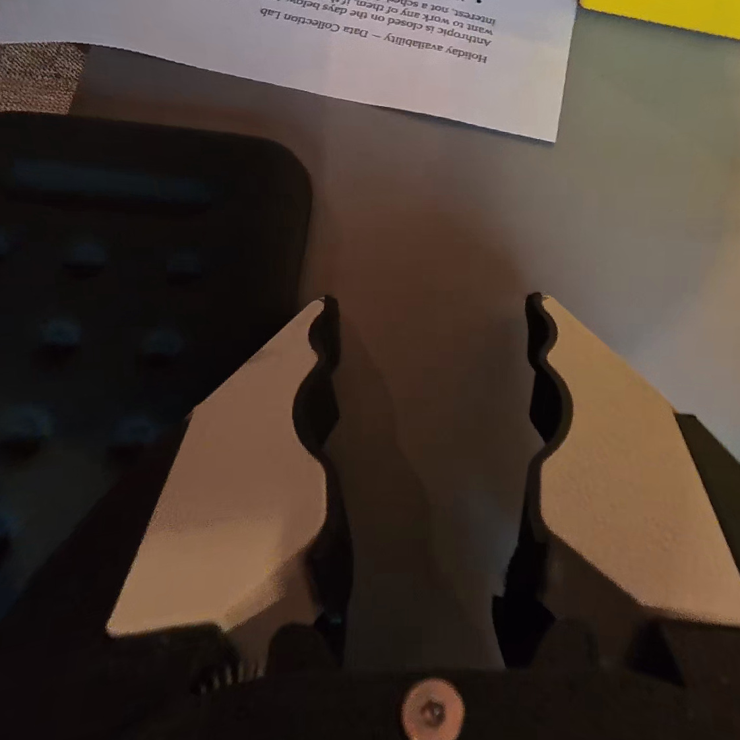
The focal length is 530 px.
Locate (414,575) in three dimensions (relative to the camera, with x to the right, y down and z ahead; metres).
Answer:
(0.013, 0.052, 0.137)

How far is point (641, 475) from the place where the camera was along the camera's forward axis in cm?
7.6

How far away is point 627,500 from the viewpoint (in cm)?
7.3

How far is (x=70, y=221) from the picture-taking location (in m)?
0.145

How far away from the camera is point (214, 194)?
0.483 feet

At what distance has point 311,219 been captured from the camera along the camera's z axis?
0.165 metres

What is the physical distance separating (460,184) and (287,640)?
14.2 centimetres

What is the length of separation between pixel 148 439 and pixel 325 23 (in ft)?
0.500

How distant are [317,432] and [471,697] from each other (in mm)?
61

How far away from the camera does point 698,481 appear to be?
74 millimetres

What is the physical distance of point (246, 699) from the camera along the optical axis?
0.181 feet

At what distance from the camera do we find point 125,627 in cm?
6.8

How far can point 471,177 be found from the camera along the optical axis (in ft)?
0.545

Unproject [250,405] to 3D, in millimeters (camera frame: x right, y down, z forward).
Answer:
(-20, 6, 99)

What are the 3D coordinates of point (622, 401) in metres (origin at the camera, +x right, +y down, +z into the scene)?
(0.045, 0.005, 0.090)
